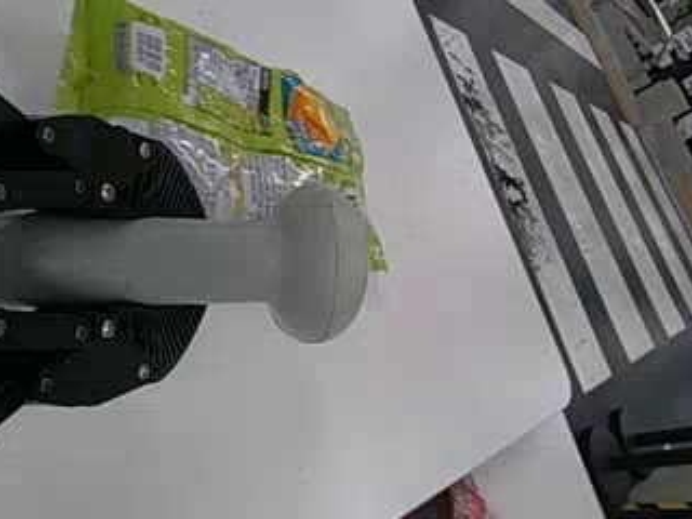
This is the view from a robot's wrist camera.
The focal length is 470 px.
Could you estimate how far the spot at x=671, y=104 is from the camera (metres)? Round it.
5.6 meters from the camera.

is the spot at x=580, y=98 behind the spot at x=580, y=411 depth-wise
Yep.

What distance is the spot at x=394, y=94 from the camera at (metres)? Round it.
0.6 meters, roughly.

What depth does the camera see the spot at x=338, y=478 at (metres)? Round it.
That's 0.3 meters.

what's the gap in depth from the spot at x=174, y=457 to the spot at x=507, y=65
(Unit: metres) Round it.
Something like 3.1 meters.

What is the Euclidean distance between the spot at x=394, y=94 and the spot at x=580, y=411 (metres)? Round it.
Best guess: 2.1 meters.

